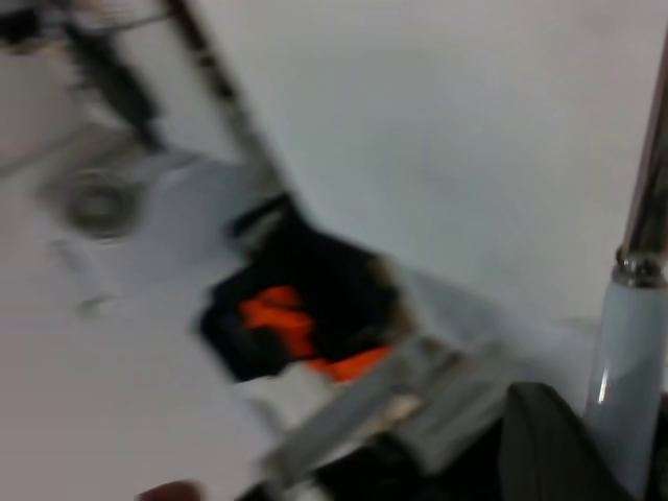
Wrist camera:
Estimate how far from the lens the point at <161, 453> is.
Answer: It's roughly 2.69 m from the lens.
Of the two, the point at <82, 275> and the point at <118, 95>, which is closest to the camera?
Answer: That would be the point at <118, 95>.
If I drew a straight line from the point at <161, 66> to the point at <82, 275>, how long would it be?
Answer: Best guess: 1.81 m.
Next: the point at <31, 301> or the point at <563, 32>, which is closer to the camera?
Answer: The nearer one is the point at <563, 32>.
Work out how far the point at <161, 66> is from the camera's viewpoint.
Answer: 1.18 m or so.
Between the point at <161, 453> and the point at <118, 95>, what's the distance?
Answer: ~1.70 m
the depth at the point at <22, 392>?
Answer: Approximately 2.63 m.
